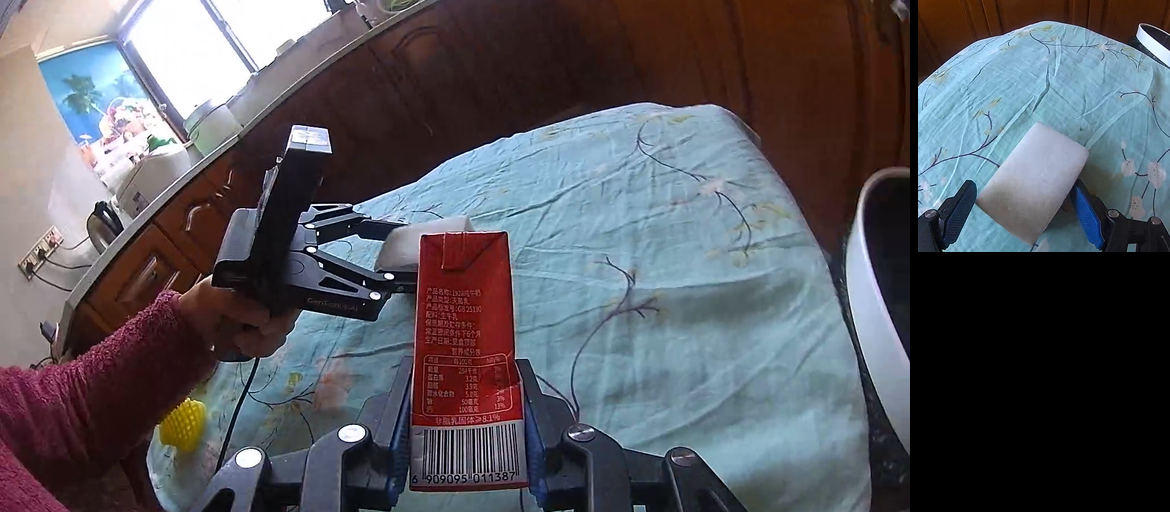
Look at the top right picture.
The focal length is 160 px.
Operator: Let's figure out how wide the white foam block near (1037, 185) is.
a: 1.9 inches b: 3.9 inches c: 2.7 inches
Robot: a
Operator: How much distance separates the camera from the white foam block near (1037, 185)?
a: 2.6 inches b: 6.0 inches c: 3.9 inches d: 9.1 inches
Robot: c
